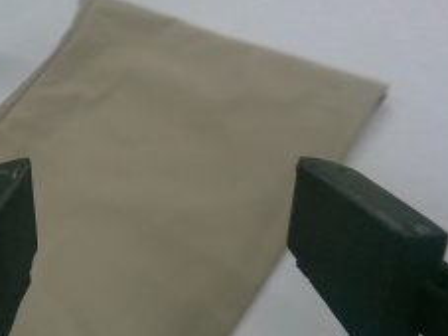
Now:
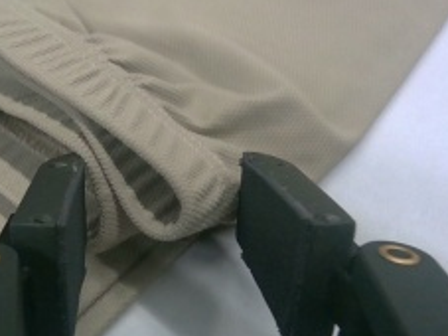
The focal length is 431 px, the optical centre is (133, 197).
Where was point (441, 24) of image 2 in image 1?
[271, 267]
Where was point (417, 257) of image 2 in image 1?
on the gripper
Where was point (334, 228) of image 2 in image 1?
on the gripper
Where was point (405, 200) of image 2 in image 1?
out of view
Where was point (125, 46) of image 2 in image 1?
out of view
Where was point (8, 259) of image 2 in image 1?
on the gripper
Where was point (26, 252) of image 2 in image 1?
on the gripper
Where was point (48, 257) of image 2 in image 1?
on the gripper
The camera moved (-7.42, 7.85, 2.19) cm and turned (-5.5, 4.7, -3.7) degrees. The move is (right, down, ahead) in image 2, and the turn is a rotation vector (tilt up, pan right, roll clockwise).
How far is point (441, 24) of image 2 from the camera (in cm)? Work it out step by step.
Same point in image 1: (271, 267)
Lens distortion: small
With the camera's turn undone = (271, 267) rotated by (5.5, -4.7, 3.7) degrees = (228, 231)
Shift in x = 228 - 441 = -213 px
Pixels from centre = 228 - 133 = 95 px
Depth = (focal length × move right - pixels from centre × move ahead) / shift = (431 × (-7.42) - 95 × 2.19) / (-213) = (-3198.02 - 208.05) / (-213) = -3406.07 / (-213) = 16.0 cm
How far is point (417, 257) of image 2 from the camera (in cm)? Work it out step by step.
Same point in image 1: it moves with the camera, so can't triangulate
Depth ≈ 7.0 cm
